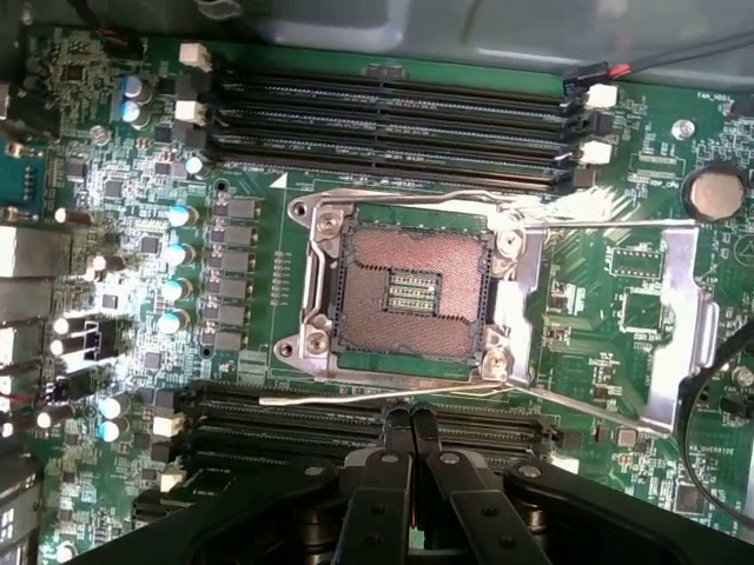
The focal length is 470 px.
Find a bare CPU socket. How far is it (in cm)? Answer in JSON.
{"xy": [401, 294], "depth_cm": 18.3}
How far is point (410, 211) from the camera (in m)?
0.18
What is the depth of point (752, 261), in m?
0.18
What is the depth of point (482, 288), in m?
0.18
